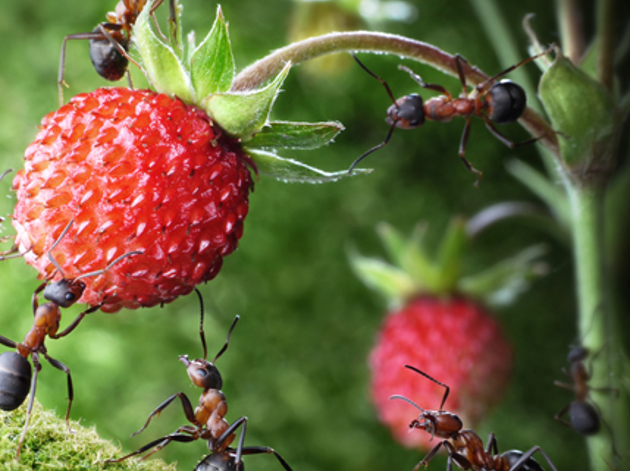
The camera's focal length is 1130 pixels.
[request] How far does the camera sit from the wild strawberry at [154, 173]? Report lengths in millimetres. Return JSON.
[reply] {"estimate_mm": 57}
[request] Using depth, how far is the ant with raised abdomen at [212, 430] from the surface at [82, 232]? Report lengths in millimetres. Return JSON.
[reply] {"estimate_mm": 12}
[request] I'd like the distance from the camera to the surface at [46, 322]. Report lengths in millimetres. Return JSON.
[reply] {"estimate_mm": 58}
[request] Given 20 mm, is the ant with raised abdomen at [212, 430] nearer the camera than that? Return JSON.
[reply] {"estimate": false}
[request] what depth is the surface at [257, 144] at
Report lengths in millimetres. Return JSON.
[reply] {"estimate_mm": 60}
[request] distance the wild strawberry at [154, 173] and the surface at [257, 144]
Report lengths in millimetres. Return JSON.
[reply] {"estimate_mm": 6}
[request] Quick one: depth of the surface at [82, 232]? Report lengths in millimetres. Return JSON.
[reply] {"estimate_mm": 56}
